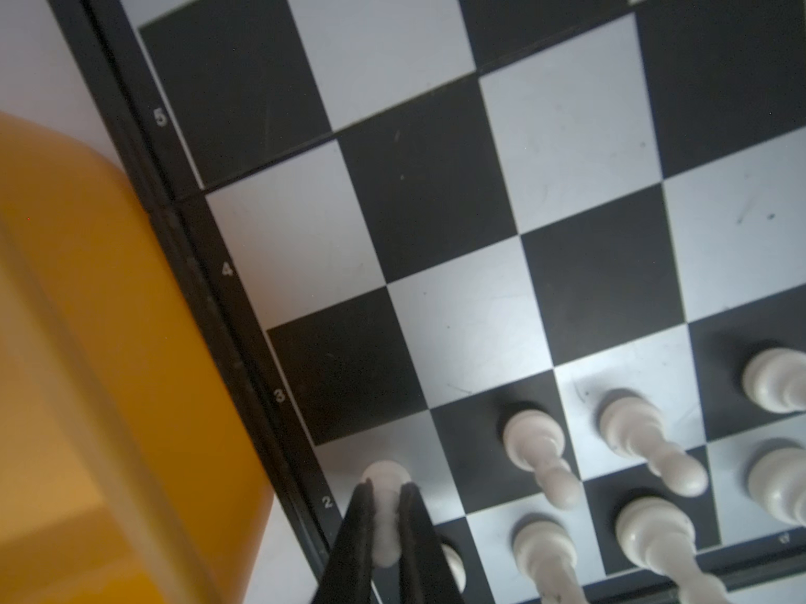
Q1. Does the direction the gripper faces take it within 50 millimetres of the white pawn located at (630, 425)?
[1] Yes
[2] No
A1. [2] No

